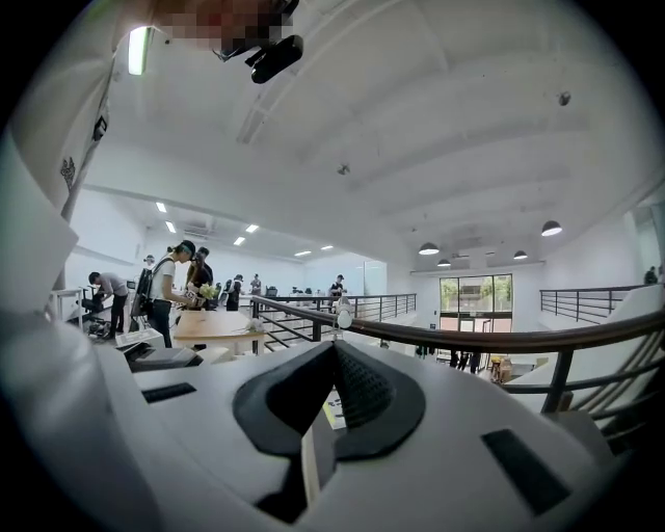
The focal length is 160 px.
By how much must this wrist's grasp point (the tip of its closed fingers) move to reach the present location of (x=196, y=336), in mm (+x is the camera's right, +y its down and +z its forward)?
(-1084, 519, 832)

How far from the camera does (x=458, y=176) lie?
103.41 inches

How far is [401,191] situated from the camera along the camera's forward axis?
11.555ft

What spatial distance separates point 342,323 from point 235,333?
1.191m

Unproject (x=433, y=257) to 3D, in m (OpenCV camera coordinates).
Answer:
(4.280, -0.296, 6.123)

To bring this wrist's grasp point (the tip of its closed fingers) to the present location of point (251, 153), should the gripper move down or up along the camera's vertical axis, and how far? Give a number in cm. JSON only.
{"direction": "up", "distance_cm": 198.5}

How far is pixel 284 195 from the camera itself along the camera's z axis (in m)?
2.708

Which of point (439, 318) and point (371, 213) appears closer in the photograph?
point (371, 213)

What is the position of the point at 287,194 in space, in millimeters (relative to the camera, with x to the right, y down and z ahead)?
(-893, -1304, 2745)

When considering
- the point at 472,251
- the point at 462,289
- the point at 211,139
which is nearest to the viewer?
the point at 211,139

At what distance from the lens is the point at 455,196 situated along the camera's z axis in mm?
3233

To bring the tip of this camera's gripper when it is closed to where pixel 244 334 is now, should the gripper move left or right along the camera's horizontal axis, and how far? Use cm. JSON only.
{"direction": "left", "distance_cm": 78.5}

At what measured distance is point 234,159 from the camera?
2.038 m

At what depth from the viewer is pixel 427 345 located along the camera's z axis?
596 millimetres

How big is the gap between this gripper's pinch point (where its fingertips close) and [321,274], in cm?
641.7

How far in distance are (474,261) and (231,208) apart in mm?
7559

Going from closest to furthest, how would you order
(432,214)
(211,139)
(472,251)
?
(211,139) < (432,214) < (472,251)

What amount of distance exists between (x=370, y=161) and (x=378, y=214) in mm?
2015

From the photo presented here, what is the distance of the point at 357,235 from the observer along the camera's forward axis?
4.071 m

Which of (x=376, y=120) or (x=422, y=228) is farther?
(x=422, y=228)

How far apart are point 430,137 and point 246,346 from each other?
15.268ft

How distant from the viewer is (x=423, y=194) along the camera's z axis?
3461 millimetres

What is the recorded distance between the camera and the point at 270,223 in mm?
2590

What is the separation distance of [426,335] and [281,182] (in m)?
3.079

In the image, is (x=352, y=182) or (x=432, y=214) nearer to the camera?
(x=352, y=182)

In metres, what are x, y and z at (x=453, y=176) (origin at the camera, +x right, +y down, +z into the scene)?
(2.593, -1.922, 2.674)

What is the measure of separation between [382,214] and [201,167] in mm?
4535
